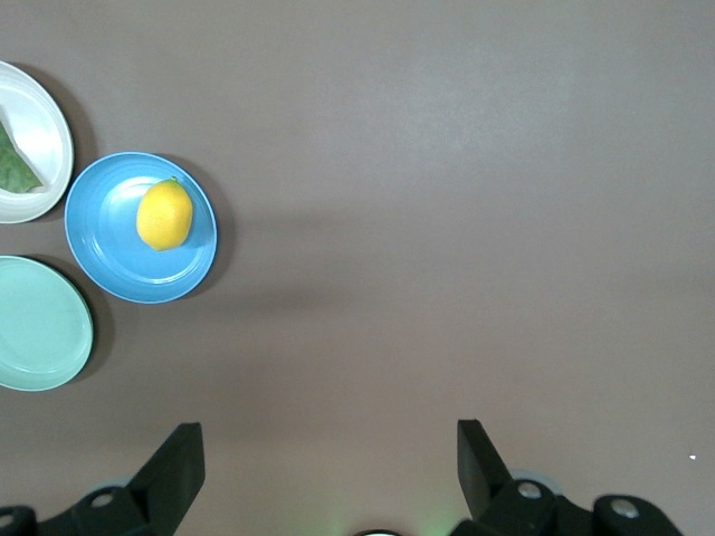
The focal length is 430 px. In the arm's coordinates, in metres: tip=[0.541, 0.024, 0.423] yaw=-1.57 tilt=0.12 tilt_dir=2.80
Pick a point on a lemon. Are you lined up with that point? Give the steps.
Lemon: at (164, 212)
Going straight down, the gripper lands at: (362, 240)
Gap right in the image ≈ -0.234 m
Gap up in the image ≈ 0.046 m
Image right, in the arm's axes = (cos(yaw), sin(yaw)) = (cos(-1.57), sin(-1.57)) = (0.001, -1.000)
Image up, in the arm's axes = (-sin(yaw), cos(yaw)) = (1.000, 0.001)
Move = gap right × image right + gap up × image up = -0.234 × (0.001, -1.000) + 0.046 × (1.000, 0.001) = (0.046, 0.234) m
Target = tip + move = (0.541, 0.024) + (0.046, 0.234) = (0.587, 0.258) m
Distance to move = √(0.046² + 0.234²) = 0.238 m
Lined up (within 0.02 m)? 0.238 ≥ 0.02, so no
